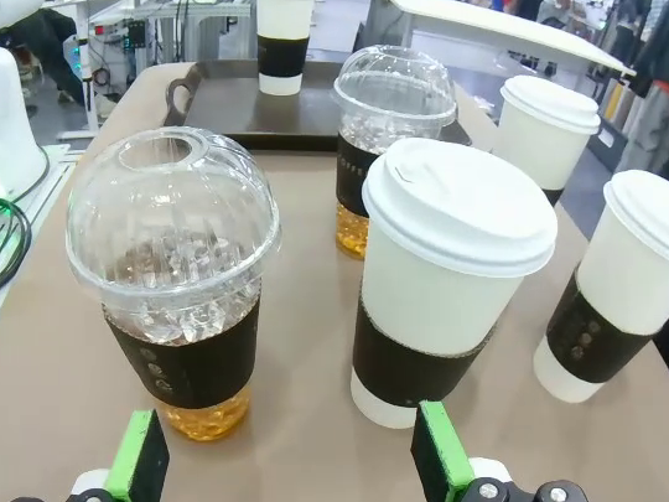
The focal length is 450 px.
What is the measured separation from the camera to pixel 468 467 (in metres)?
0.093

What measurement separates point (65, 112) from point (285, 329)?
9.925ft

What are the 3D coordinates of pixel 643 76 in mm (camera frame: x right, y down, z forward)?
(1842, -1080, 2098)

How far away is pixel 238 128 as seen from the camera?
55.6cm

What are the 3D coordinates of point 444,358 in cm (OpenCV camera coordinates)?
(5.3, 5.2, 20.9)

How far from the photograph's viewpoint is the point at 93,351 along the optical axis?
0.289m

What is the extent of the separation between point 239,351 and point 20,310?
23.9 centimetres

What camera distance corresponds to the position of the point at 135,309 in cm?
15.0

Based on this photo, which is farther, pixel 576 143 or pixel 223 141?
pixel 576 143

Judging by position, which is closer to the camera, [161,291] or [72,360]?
[161,291]

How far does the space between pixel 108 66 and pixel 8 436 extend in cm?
297.1

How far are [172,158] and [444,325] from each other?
0.135 m

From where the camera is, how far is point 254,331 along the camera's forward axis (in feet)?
0.689

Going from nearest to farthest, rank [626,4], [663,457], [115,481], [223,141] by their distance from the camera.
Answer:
1. [115,481]
2. [223,141]
3. [663,457]
4. [626,4]

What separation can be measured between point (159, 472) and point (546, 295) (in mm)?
374

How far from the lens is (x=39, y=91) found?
2856mm

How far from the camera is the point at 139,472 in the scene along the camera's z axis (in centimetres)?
9.1

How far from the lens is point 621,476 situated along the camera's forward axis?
0.246 meters

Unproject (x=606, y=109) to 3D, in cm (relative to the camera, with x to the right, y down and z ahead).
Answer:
(201.3, -108.1, 280.4)

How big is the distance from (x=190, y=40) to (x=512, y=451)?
2344 millimetres

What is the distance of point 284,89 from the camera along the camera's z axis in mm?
644

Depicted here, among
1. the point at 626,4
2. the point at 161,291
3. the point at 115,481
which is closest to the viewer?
the point at 115,481

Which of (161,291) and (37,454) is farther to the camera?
(37,454)
